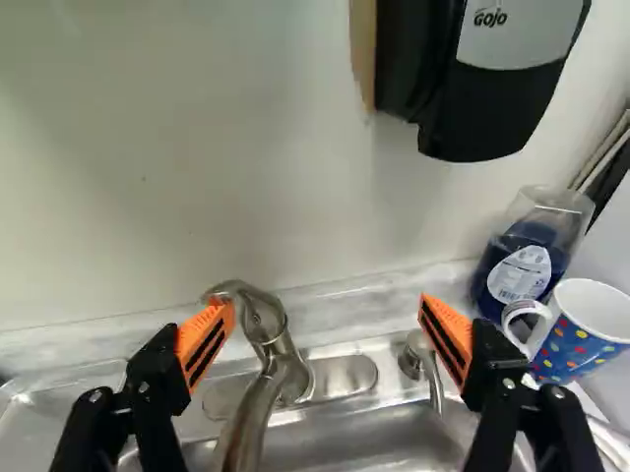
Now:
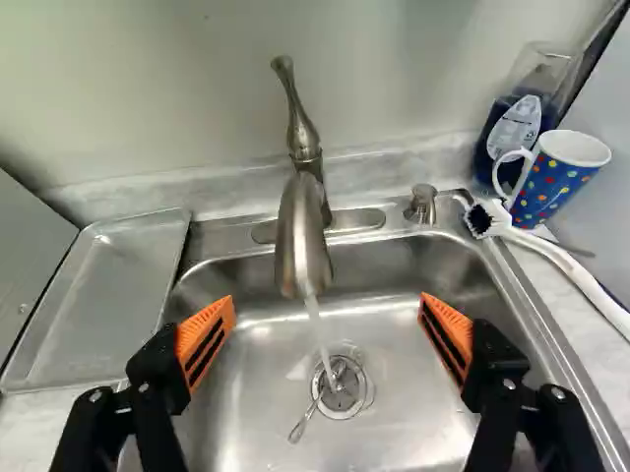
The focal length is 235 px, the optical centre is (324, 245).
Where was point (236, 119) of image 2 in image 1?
[187, 267]
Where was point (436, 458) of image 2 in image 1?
out of view
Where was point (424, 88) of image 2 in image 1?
[407, 227]
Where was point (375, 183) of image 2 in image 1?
[360, 318]
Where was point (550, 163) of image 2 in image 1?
[578, 333]
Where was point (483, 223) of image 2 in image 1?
hidden
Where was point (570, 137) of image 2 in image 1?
[590, 289]
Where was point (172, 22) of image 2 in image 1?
[98, 184]
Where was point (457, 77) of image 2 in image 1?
[442, 216]
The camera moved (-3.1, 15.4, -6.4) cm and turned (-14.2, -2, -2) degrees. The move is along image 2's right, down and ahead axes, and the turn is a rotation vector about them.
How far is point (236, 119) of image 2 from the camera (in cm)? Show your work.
Match in image 1: (187, 267)
Lens distortion: small
Corrected for the turn = (187, 267) rotated by (14.2, 2, 2) degrees = (197, 204)
Parallax in y = 204 - 119 = 85 px
Pixels from centre = 204 - 245 = -41 px
Depth = (focal length × move down - pixels from centre × move ahead) / parallax = (235 × 15.4 - (-41) × (-6.4)) / 85 = (3619 - 262.4) / 85 = 3356.6 / 85 = 39.5 cm
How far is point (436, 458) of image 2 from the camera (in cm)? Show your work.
Match in image 1: out of view, so can't triangulate
Estimated depth ≈ 39.4 cm
